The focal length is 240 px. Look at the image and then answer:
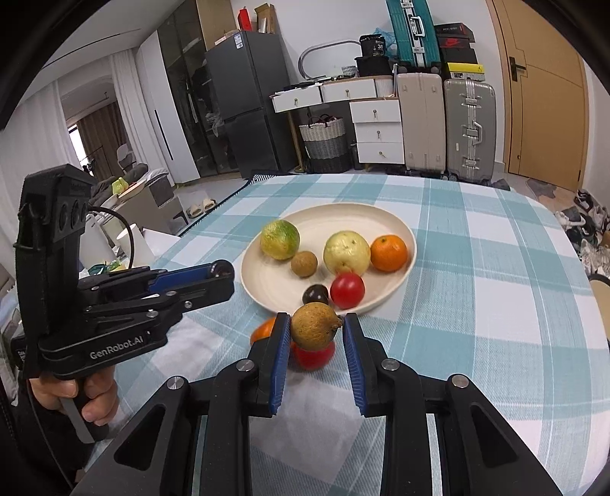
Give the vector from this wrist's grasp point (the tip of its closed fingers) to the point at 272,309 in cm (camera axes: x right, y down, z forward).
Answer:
(-4.2, 0.8, 8.9)

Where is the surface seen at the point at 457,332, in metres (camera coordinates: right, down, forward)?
(0.137, 0.066, 0.187)

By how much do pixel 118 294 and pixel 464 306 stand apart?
319mm

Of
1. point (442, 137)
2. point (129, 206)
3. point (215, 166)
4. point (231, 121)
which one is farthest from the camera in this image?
point (215, 166)

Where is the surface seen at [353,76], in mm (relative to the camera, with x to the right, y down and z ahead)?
(311, -1526, 1440)

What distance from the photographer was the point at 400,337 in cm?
20.0

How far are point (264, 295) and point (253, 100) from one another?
214.3 cm

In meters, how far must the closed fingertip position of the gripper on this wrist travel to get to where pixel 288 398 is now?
0.09

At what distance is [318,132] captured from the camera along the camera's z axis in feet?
5.75

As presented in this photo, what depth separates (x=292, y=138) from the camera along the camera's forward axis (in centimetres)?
200.5

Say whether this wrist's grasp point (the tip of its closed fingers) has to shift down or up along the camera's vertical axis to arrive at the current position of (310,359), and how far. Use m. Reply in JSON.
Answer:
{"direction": "down", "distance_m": 0.042}

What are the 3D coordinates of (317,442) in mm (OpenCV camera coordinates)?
(1, 137, 141)

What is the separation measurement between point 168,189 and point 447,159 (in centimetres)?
220.3

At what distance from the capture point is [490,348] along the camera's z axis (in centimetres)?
16.2

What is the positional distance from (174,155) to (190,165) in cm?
39.6

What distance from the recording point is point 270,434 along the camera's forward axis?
0.15 meters

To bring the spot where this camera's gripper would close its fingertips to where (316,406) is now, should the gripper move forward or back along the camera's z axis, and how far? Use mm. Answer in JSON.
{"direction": "forward", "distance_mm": 36}

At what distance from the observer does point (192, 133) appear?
7.786ft

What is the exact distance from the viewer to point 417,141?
4.729 feet

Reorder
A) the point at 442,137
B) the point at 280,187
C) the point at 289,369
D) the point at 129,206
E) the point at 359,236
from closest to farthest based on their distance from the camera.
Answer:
the point at 289,369 → the point at 359,236 → the point at 280,187 → the point at 129,206 → the point at 442,137

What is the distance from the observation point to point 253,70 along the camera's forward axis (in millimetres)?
1484

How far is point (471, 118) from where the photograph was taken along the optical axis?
108.3 centimetres

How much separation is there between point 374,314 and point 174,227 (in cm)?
185.4

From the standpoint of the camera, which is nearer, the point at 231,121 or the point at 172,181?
the point at 231,121

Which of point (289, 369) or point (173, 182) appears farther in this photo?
point (173, 182)

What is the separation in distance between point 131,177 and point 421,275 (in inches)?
90.72

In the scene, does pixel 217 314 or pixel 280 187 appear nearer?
pixel 217 314
